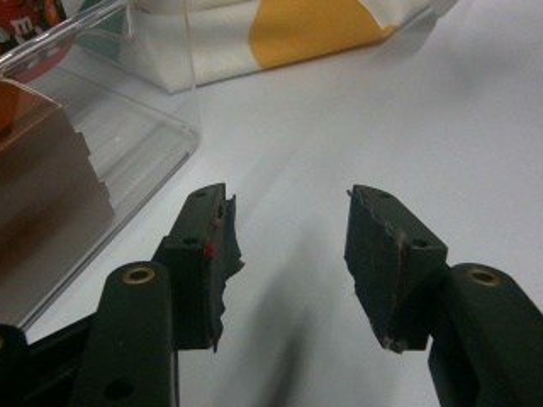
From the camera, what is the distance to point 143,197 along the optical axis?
0.150 metres

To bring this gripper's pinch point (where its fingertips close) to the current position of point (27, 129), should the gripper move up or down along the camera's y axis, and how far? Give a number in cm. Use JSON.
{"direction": "up", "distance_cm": 2.5}

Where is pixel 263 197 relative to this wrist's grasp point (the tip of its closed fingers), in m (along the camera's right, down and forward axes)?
(-0.008, -0.009, 0.044)

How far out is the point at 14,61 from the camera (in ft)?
0.243

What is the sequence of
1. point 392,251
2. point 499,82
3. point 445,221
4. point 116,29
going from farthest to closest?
point 499,82 → point 445,221 → point 116,29 → point 392,251

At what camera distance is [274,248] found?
142 mm

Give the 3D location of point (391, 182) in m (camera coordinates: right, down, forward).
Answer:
(0.053, -0.009, 0.166)

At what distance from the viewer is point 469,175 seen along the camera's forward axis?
0.565 ft

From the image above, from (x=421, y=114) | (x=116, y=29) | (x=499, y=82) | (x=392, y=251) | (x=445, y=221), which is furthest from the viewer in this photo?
(x=499, y=82)

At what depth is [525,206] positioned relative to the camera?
0.538 ft

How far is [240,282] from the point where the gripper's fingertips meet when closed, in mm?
34

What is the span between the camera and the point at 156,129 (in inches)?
6.88

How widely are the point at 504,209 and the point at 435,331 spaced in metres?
0.113

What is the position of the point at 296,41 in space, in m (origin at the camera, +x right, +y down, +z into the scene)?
(0.013, -0.087, 0.197)

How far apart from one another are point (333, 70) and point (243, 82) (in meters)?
0.053

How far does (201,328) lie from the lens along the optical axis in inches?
2.94

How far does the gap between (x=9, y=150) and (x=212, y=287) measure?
6.1 centimetres

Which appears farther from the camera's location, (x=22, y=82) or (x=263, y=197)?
(x=263, y=197)

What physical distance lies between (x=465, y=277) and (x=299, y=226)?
0.083 metres

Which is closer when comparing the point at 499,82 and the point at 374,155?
the point at 374,155

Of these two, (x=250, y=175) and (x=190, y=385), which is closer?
(x=190, y=385)

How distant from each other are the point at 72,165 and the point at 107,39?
0.038 meters

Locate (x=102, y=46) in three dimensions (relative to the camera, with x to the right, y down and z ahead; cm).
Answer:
(-4.7, -4.3, 9.9)

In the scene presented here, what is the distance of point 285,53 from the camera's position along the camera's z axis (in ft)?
0.658

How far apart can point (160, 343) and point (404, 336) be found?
52 mm

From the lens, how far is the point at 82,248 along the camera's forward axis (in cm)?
12.8

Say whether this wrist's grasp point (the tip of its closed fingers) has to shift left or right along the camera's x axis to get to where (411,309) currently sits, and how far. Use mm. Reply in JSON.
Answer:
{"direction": "right", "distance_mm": 24}
